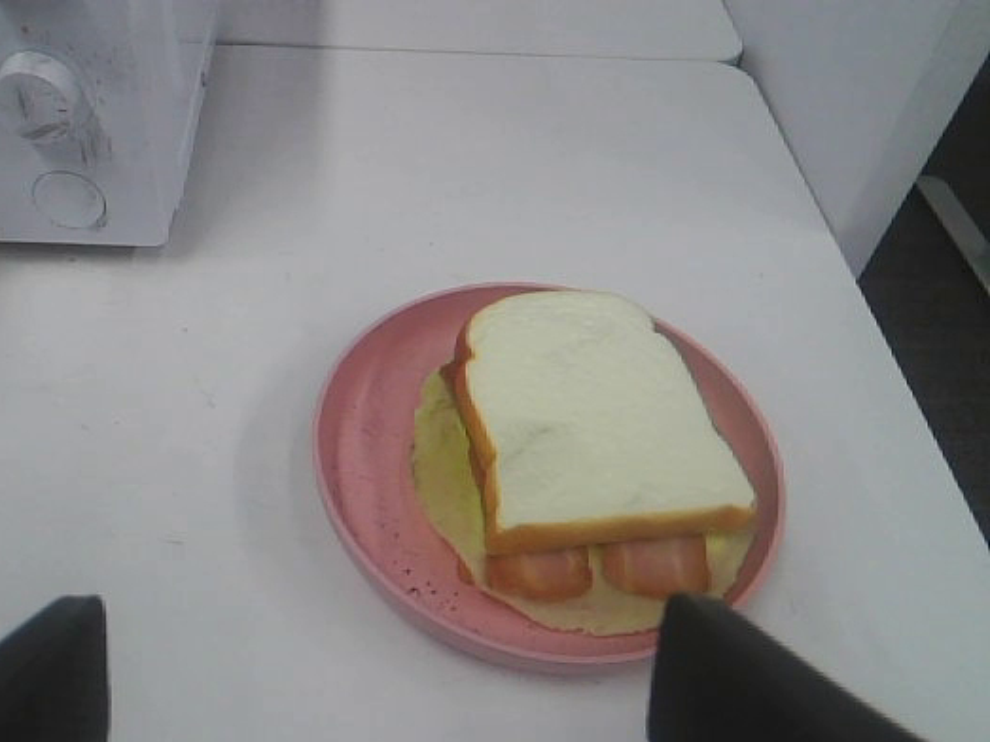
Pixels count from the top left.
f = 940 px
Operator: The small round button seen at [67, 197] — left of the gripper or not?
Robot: Yes.
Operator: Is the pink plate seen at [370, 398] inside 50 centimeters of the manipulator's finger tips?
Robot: Yes.
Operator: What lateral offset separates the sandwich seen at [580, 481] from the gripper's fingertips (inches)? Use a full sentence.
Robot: The lateral move that lines the hand up with the sandwich seen at [580, 481] is 3.3 inches right.
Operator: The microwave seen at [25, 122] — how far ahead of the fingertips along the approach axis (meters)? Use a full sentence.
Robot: The forward distance from the fingertips along the gripper's pointing direction to the microwave seen at [25, 122] is 0.358 meters.
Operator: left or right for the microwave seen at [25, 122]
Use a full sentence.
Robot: Horizontally, the microwave seen at [25, 122] is offset from the gripper to the left.
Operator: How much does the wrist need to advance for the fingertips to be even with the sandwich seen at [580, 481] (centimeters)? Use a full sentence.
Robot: The axial distance from the jaws to the sandwich seen at [580, 481] is 24.3 centimeters.
